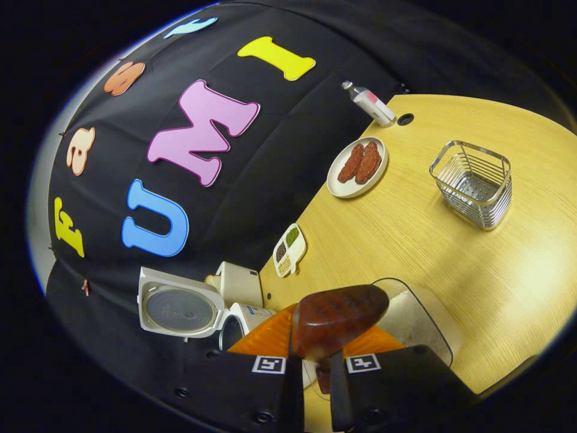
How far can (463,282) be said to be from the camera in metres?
0.167

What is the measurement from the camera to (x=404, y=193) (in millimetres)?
331

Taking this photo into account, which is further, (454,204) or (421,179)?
(421,179)

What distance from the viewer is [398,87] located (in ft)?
1.914

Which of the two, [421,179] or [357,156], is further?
[357,156]

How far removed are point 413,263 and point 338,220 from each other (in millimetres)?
248

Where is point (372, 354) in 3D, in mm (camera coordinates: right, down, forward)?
(35, 71, 59)

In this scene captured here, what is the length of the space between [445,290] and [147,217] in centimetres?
91.1

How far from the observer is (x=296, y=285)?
51.5cm

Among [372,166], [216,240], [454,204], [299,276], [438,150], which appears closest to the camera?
[454,204]

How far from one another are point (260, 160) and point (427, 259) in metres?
0.597

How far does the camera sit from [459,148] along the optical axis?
9.31 inches

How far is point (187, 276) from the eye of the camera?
78.0cm

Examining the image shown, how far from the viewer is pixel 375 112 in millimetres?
408

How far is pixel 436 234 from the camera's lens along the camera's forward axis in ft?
0.788

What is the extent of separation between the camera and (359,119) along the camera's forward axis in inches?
24.87

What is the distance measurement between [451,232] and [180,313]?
0.629 m

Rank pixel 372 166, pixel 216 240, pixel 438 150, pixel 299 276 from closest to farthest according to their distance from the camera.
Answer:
pixel 438 150 → pixel 372 166 → pixel 299 276 → pixel 216 240

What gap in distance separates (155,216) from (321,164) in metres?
0.688

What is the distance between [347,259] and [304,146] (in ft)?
1.555

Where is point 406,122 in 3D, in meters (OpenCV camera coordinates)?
(0.306, -0.292, 0.388)

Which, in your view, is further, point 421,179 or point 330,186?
point 330,186

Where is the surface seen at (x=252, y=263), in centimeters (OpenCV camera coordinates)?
(-16.2, 23.1, 82.1)
